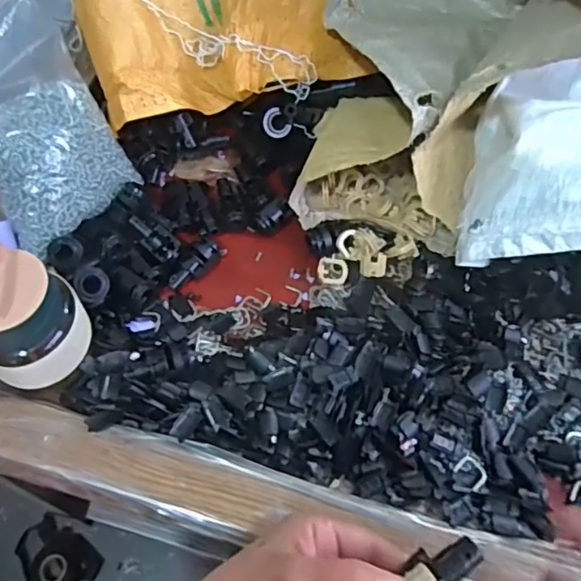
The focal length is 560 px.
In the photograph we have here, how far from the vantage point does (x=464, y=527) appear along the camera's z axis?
1.306 feet

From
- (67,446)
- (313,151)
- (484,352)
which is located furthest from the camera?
(313,151)

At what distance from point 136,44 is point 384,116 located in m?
0.229

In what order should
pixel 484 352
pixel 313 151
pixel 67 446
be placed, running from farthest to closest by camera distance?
1. pixel 313 151
2. pixel 484 352
3. pixel 67 446

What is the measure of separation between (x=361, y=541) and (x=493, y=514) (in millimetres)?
140

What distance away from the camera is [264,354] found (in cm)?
43.8

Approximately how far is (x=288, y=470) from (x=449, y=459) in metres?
0.111

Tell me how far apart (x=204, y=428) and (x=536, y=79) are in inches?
15.32

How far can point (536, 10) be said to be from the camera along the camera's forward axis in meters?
0.443

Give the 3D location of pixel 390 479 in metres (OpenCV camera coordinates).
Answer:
(0.067, 0.128, 0.409)

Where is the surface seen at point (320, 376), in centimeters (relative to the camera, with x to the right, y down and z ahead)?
(2.1, 6.2, 42.8)

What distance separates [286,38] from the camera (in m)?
0.485

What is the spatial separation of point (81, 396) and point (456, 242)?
31.5 cm

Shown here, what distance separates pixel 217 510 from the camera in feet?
1.270

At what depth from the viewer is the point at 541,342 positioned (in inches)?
18.03

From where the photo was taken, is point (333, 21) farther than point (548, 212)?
Yes

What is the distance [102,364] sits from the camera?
41.8 cm

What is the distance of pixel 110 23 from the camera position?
460mm

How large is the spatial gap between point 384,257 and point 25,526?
882 millimetres

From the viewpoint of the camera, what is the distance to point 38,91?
1.408 ft

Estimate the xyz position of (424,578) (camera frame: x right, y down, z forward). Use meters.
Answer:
(0.058, 0.127, 0.272)

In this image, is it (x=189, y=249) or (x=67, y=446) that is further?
(x=189, y=249)
